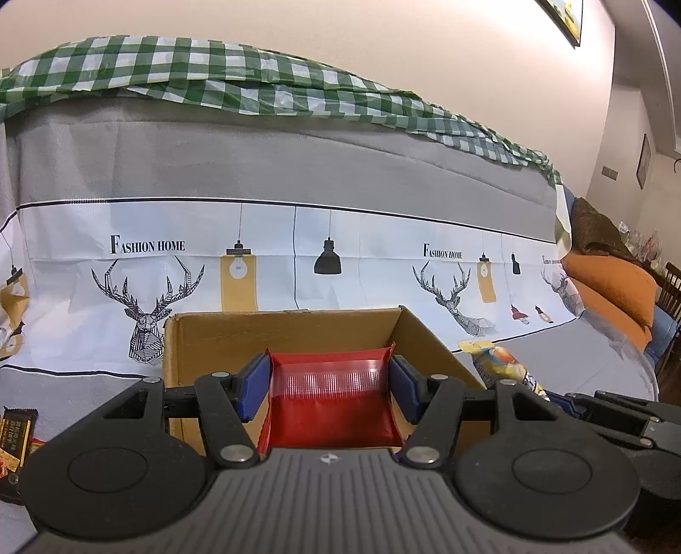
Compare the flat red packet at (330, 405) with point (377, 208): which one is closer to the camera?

The flat red packet at (330, 405), I think.

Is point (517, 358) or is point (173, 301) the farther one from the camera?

Point (517, 358) sits farther back.

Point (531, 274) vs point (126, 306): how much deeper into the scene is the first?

0.460 m farther.

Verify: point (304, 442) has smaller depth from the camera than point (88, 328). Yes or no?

Yes.

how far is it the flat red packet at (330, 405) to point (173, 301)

roughly 0.414 m

